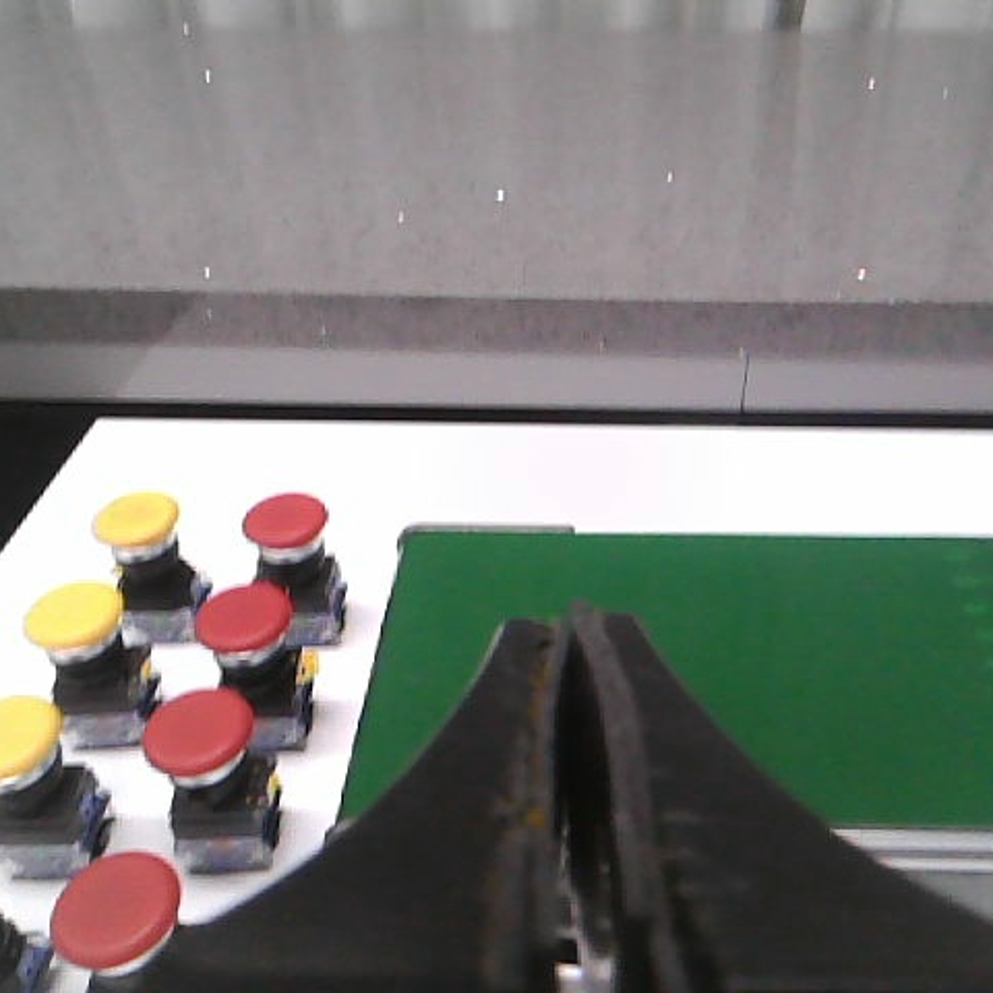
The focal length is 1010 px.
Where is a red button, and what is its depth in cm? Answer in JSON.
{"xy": [116, 909], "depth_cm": 31.4}
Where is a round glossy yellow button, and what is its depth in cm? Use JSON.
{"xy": [139, 518], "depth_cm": 46.0}
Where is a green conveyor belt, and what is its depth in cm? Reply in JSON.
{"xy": [913, 681], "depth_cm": 38.6}
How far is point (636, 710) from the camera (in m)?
0.096
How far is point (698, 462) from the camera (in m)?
0.608
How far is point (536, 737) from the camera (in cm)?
9.1
